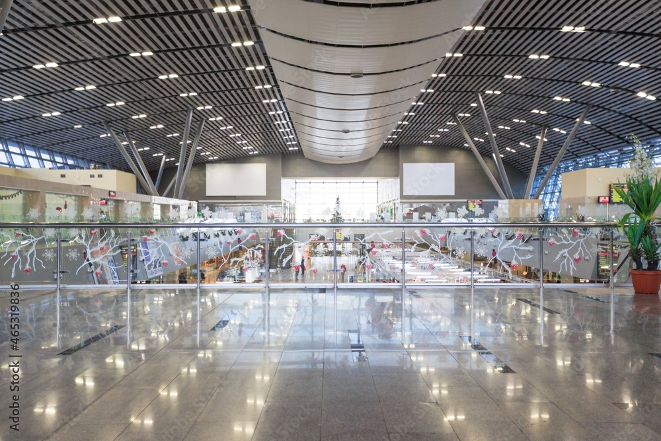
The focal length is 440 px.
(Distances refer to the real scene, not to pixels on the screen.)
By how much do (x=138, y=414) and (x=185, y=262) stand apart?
13.6ft

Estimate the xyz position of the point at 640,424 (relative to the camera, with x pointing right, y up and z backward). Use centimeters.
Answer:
(165, -108, -232)

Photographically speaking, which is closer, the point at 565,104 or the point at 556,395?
the point at 556,395

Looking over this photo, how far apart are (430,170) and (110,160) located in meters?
26.4

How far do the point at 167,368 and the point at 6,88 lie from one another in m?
17.8

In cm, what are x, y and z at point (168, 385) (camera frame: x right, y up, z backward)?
(-107, -109, -289)

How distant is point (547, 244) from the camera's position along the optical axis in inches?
261

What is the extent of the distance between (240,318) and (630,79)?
64.1 feet

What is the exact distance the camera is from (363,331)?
4207 mm

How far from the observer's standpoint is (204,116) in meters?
24.2

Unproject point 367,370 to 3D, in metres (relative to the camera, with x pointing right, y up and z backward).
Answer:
(0.27, -1.08, -3.15)

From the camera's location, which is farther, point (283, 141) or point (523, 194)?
point (523, 194)

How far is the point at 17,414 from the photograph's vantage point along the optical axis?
8.00 feet

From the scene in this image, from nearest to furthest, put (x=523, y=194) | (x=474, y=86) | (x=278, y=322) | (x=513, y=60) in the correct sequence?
(x=278, y=322) < (x=513, y=60) < (x=474, y=86) < (x=523, y=194)

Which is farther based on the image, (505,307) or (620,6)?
(620,6)

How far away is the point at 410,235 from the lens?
637 cm

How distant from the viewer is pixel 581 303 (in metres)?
5.56

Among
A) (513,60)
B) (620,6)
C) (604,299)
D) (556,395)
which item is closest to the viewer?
(556,395)

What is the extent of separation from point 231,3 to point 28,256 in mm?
8188

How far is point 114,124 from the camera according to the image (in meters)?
23.5

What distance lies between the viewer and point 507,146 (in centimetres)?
3488

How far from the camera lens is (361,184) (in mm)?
42594

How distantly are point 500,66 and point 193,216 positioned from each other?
1341 centimetres
